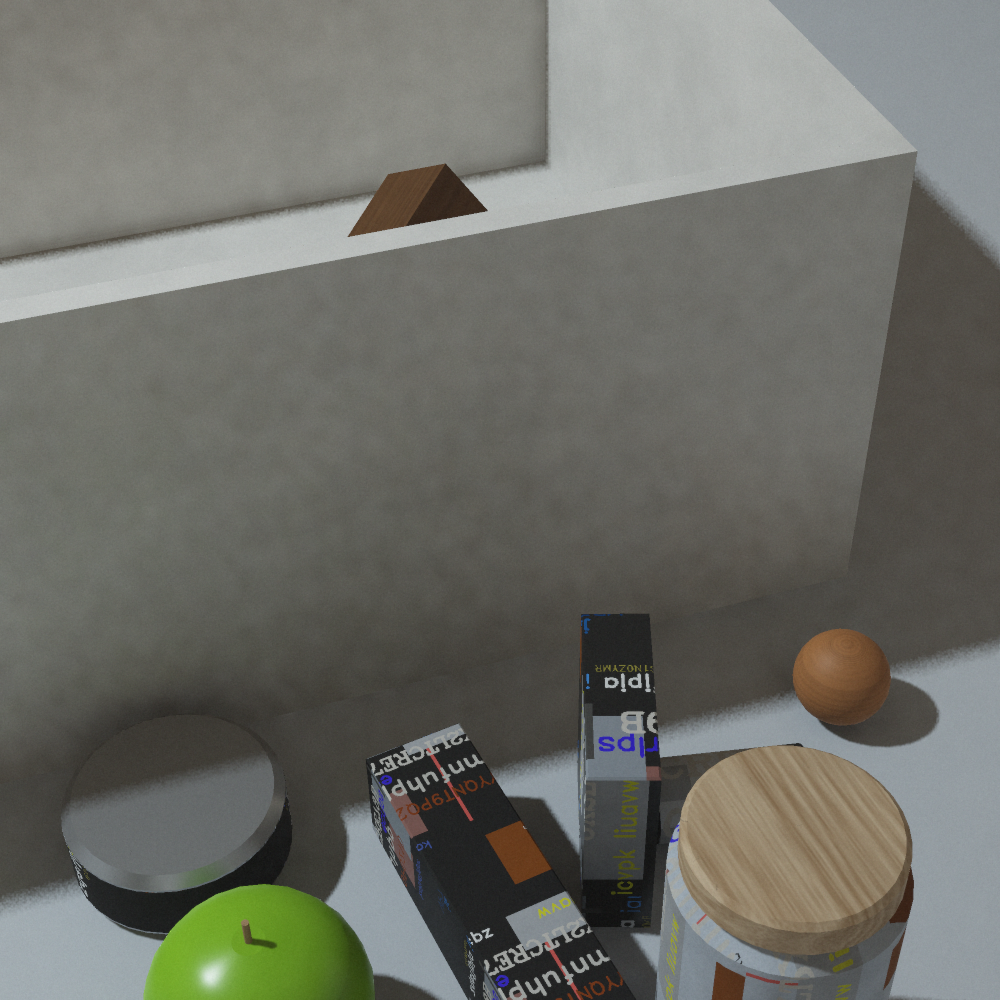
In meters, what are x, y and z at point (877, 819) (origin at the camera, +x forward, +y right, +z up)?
(0.510, 0.112, -0.095)

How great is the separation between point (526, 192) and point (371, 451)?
0.419 m

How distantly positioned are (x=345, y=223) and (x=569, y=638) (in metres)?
0.358

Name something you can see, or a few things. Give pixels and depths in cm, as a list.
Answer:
- box [617, 770]: 58.9 cm
- ball [841, 677]: 69.1 cm

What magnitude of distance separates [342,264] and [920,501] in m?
0.353

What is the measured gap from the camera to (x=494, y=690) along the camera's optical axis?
734 mm

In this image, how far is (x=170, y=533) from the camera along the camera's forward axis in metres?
0.643

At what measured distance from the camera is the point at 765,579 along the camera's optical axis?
76.7 centimetres

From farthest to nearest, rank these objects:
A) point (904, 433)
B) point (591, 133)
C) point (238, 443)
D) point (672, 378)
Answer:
point (591, 133) → point (904, 433) → point (672, 378) → point (238, 443)

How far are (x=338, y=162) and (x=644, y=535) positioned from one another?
0.391m

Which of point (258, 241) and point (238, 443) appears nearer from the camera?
point (238, 443)

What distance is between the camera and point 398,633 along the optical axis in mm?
716

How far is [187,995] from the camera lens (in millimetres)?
551

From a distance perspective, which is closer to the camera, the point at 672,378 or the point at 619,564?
the point at 672,378

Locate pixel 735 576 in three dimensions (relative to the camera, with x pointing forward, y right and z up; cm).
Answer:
(75.9, 10.4, -3.4)

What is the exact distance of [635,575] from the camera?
739mm

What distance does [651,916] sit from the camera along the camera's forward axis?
648mm

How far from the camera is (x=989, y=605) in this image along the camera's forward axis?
0.768 metres
